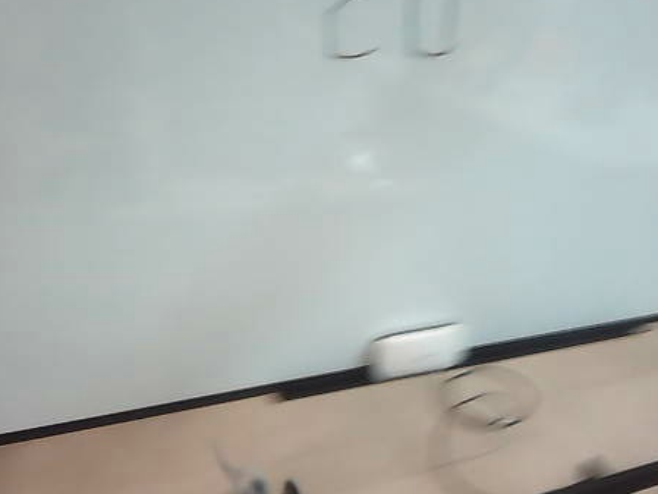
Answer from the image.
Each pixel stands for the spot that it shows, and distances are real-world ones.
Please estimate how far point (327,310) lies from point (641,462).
about 1316 mm
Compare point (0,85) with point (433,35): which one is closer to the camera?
point (0,85)
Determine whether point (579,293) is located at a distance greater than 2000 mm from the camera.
no
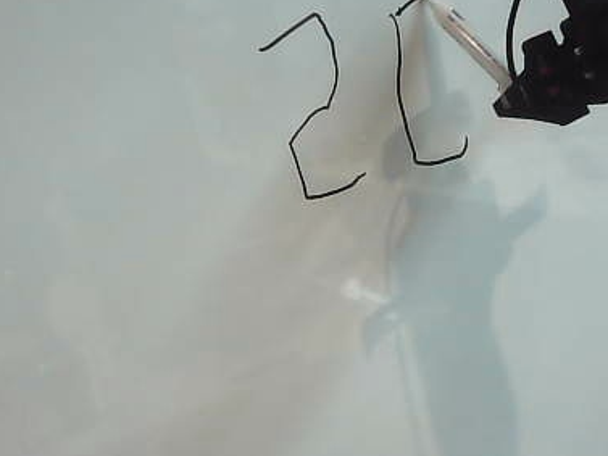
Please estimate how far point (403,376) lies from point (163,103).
about 306 mm
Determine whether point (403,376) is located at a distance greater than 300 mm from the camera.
yes
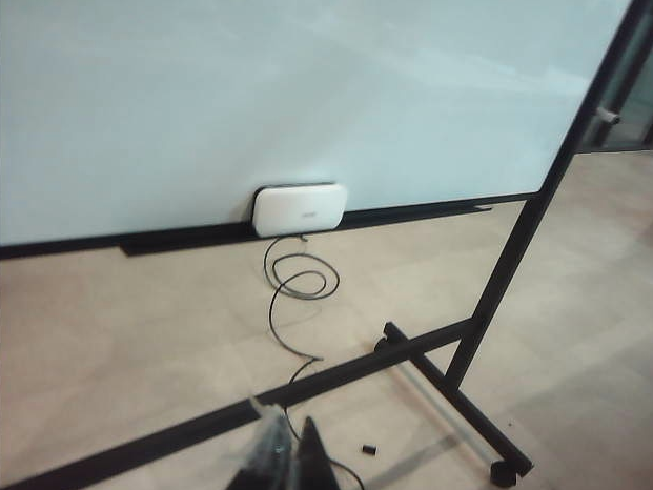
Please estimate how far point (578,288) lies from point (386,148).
about 1787 mm
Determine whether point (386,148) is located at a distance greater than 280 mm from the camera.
yes
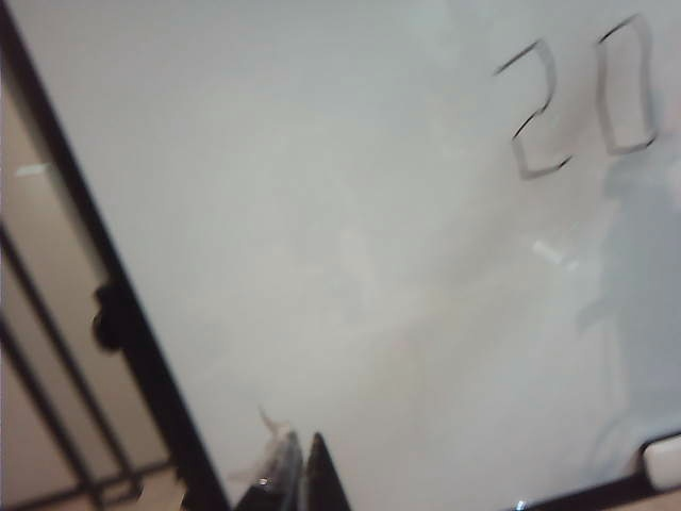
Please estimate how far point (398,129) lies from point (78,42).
about 335 mm
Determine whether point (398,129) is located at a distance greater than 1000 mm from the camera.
no
